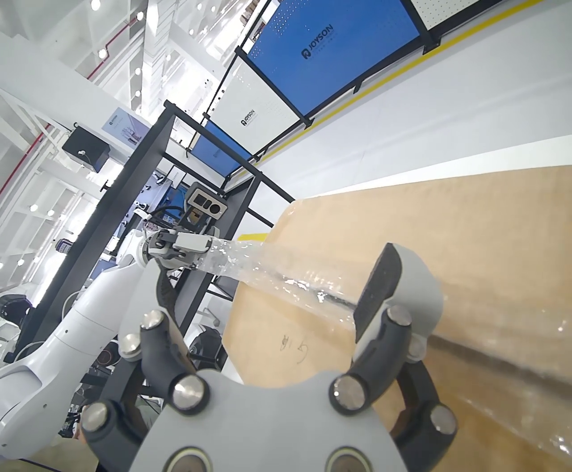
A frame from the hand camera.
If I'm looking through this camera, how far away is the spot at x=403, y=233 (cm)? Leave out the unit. 16.4
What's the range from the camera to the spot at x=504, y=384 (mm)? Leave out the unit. 88
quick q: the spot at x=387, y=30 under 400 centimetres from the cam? Yes
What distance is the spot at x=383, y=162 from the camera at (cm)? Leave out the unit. 135.6
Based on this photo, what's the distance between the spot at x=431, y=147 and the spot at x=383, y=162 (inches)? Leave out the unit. 11.3
